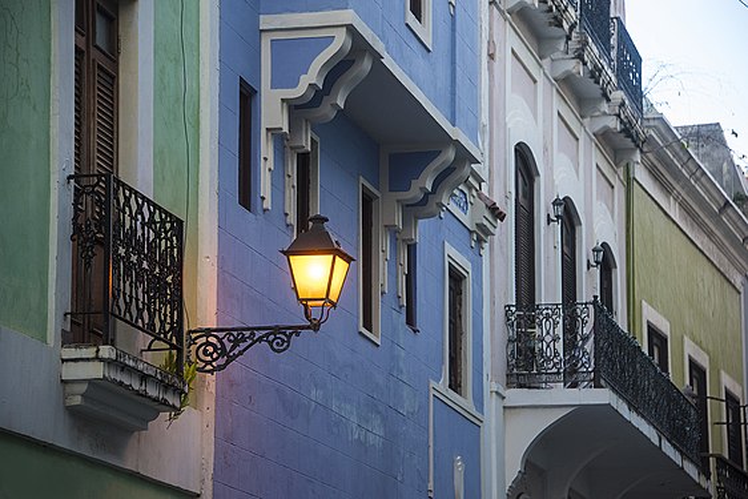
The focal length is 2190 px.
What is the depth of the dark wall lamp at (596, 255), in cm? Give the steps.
Edge pixels: (599, 244), (588, 270)
Actual size ≈ 32.2 cm
Apparent size = √((599 − 588)² + (270 − 244)²) = 28 px
Distance = focal length × actual size ÷ apparent size = 2190 × 32.2 ÷ 28 = 2518.5 cm
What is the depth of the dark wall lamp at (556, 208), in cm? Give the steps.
Edge pixels: (556, 195), (550, 224)
Actual size ≈ 31.4 cm
Apparent size = √((556 − 550)² + (224 − 195)²) = 30 px
Distance = focal length × actual size ÷ apparent size = 2190 × 31.4 ÷ 30 = 2292.2 cm
